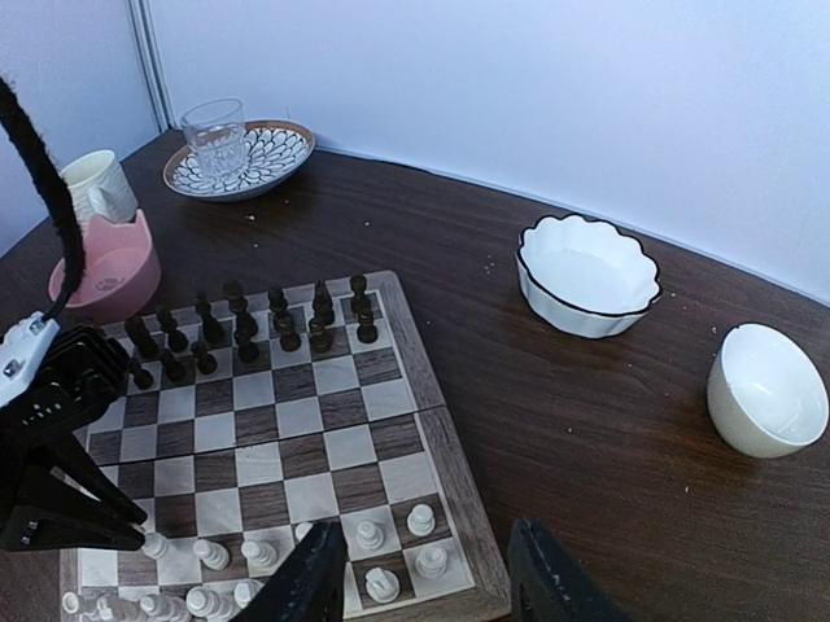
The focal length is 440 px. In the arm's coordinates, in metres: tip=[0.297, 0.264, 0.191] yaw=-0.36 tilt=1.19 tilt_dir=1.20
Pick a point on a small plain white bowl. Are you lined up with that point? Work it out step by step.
Small plain white bowl: pixel (765, 391)
Going straight down, the gripper lands at: (424, 606)
Error right in the image ≈ 0.305 m
Error up in the image ≈ 0.131 m
Image right, in the arm's axes = (cos(yaw), sin(yaw)) = (cos(-0.36), sin(-0.36)) = (0.936, -0.352)
Image up, in the arm's axes = (-sin(yaw), cos(yaw)) = (0.352, 0.936)
Move = error right * image right + error up * image up = 0.305 * (0.936, -0.352) + 0.131 * (0.352, 0.936) = (0.332, 0.015) m
New position = tip + move = (0.297, 0.264) + (0.332, 0.015) = (0.629, 0.279) m
Distance to move = sqrt(0.332^2 + 0.015^2) = 0.332 m
Lined up (within 0.02 m)? 0.332 >= 0.02, so no
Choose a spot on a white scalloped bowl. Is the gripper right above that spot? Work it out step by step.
White scalloped bowl: pixel (589, 279)
Going straight down, the gripper lands at: (424, 606)
Error right in the image ≈ 0.167 m
Error up in the image ≈ 0.284 m
Image right, in the arm's axes = (cos(yaw), sin(yaw)) = (cos(-0.36), sin(-0.36)) = (0.936, -0.352)
Image up, in the arm's axes = (-sin(yaw), cos(yaw)) = (0.352, 0.936)
Move = error right * image right + error up * image up = 0.167 * (0.936, -0.352) + 0.284 * (0.352, 0.936) = (0.256, 0.207) m
New position = tip + move = (0.297, 0.264) + (0.256, 0.207) = (0.553, 0.471) m
Distance to move = sqrt(0.256^2 + 0.207^2) = 0.329 m
Lined up (within 0.02 m)? 0.329 >= 0.02, so no
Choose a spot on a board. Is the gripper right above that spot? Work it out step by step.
Board: pixel (243, 452)
Going straight down, the gripper lands at: (424, 606)
Error right in the image ≈ -0.118 m
Error up in the image ≈ 0.091 m
Image right, in the arm's axes = (cos(yaw), sin(yaw)) = (cos(-0.36), sin(-0.36)) = (0.936, -0.352)
Image up, in the arm's axes = (-sin(yaw), cos(yaw)) = (0.352, 0.936)
Move = error right * image right + error up * image up = -0.118 * (0.936, -0.352) + 0.091 * (0.352, 0.936) = (-0.078, 0.127) m
New position = tip + move = (0.297, 0.264) + (-0.078, 0.127) = (0.219, 0.391) m
Distance to move = sqrt((-0.078)^2 + 0.127^2) = 0.149 m
Lined up (within 0.02 m)? 0.149 >= 0.02, so no
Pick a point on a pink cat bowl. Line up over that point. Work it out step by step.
Pink cat bowl: pixel (113, 294)
Going straight down, the gripper lands at: (424, 606)
Error right in the image ≈ -0.285 m
Error up in the image ≈ 0.223 m
Image right, in the arm's axes = (cos(yaw), sin(yaw)) = (cos(-0.36), sin(-0.36)) = (0.936, -0.352)
Image up, in the arm's axes = (-sin(yaw), cos(yaw)) = (0.352, 0.936)
Move = error right * image right + error up * image up = -0.285 * (0.936, -0.352) + 0.223 * (0.352, 0.936) = (-0.188, 0.309) m
New position = tip + move = (0.297, 0.264) + (-0.188, 0.309) = (0.109, 0.573) m
Distance to move = sqrt((-0.188)^2 + 0.309^2) = 0.362 m
Already lined up (within 0.02 m)? 0.362 >= 0.02, so no
